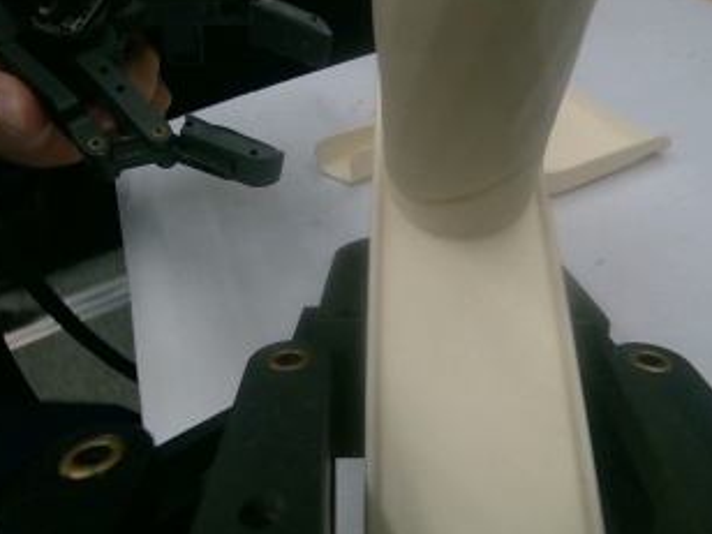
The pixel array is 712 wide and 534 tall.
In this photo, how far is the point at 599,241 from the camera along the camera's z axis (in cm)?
24.5

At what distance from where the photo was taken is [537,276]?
8.1cm

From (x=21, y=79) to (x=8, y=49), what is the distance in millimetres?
11

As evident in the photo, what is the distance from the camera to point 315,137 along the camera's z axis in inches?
14.02

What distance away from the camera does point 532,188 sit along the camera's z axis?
8.7 cm

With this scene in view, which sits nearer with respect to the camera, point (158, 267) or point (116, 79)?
point (116, 79)

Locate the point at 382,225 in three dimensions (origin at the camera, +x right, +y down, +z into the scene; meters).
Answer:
(0.005, -0.007, 0.090)

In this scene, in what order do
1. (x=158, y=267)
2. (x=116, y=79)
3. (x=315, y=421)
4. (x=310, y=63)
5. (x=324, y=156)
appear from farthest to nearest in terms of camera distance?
(x=324, y=156)
(x=158, y=267)
(x=310, y=63)
(x=116, y=79)
(x=315, y=421)

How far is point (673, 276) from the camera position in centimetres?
22.2

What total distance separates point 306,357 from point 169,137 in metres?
0.158

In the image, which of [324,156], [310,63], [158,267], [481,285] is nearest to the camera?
[481,285]

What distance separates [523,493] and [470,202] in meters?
0.044

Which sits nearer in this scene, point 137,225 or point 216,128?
point 216,128

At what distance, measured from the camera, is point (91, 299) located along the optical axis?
1150mm

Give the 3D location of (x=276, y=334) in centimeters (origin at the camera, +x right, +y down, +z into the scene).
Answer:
(-3.8, 3.2, 24.6)

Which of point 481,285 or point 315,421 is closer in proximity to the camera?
point 315,421

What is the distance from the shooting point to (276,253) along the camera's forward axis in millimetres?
284

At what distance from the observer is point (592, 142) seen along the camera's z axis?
29.6cm

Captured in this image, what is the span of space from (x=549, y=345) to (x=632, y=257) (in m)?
0.193

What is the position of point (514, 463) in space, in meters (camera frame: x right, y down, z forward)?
(0.021, 0.026, 0.065)

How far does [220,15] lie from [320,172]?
113 millimetres

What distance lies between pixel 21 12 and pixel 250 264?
14.3 cm

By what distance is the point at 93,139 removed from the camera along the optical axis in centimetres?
19.8
